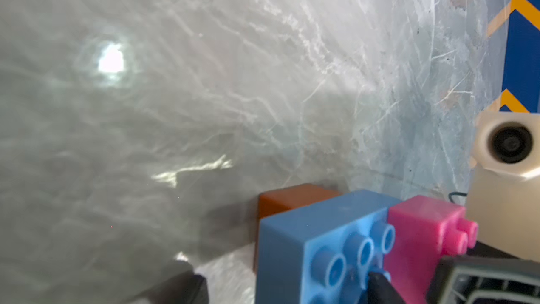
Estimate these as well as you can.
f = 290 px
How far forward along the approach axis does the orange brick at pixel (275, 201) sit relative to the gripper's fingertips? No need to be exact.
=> Estimated 2 cm.
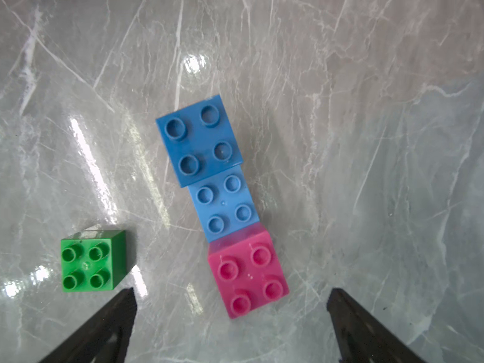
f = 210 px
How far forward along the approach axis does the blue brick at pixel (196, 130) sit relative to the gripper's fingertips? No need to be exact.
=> Estimated 3 cm.
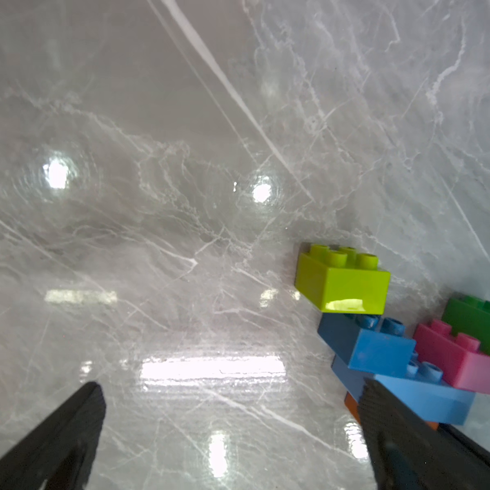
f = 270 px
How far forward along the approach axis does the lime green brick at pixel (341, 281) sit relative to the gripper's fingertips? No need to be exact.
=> Estimated 4 cm.
